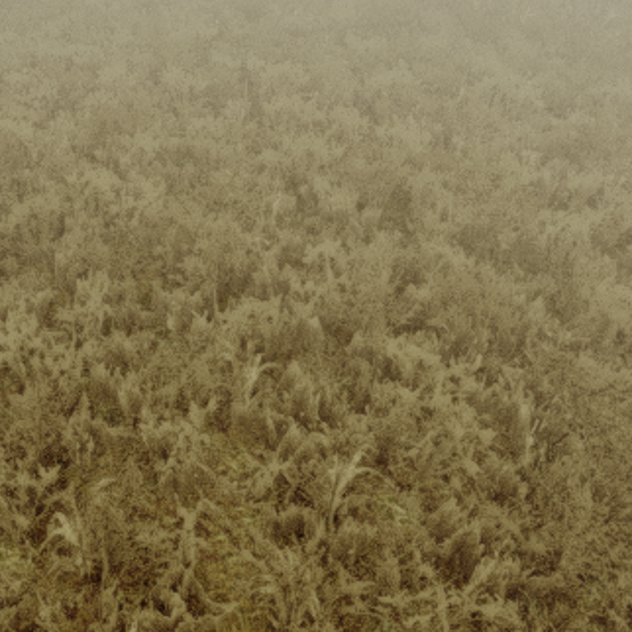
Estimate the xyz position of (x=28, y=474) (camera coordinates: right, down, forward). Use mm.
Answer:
(-1702, 910, 3688)

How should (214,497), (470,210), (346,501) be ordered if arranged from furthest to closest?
(470,210), (214,497), (346,501)

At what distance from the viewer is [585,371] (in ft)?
14.6

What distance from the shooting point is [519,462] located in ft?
14.4

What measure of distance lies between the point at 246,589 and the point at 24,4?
32.3 ft

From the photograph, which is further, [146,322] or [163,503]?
[146,322]

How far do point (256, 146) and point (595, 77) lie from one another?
465cm

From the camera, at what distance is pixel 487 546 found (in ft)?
12.8

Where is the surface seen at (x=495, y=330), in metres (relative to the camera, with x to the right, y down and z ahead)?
(1.38, 0.07, 5.27)

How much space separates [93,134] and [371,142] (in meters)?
3.19

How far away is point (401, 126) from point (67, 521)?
200 inches

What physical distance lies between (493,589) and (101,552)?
2.08 metres

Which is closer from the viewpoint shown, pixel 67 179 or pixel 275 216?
pixel 67 179

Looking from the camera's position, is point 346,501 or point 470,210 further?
point 470,210

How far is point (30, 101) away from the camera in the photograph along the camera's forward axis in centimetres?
678

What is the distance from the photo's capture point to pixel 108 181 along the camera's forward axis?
555 centimetres

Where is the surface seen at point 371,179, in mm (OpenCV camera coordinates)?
(536, -1387, 6232)

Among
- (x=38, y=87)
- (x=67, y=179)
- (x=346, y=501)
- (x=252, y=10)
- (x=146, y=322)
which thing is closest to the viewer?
(x=346, y=501)

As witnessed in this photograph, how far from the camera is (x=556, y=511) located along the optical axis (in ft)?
12.7

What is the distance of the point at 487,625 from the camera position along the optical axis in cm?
378

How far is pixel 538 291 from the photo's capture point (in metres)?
5.86

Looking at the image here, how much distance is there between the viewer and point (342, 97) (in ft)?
25.4

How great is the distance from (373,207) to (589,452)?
3.13 m
